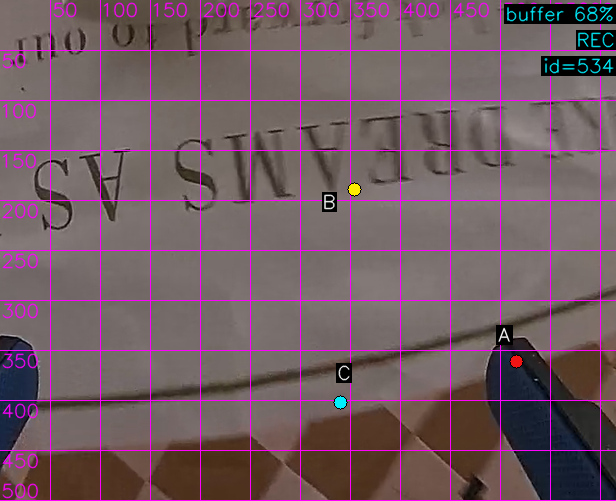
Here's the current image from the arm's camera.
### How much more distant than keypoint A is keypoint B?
11.9 cm

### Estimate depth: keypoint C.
23.1 cm

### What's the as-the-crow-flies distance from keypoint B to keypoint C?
9.2 cm

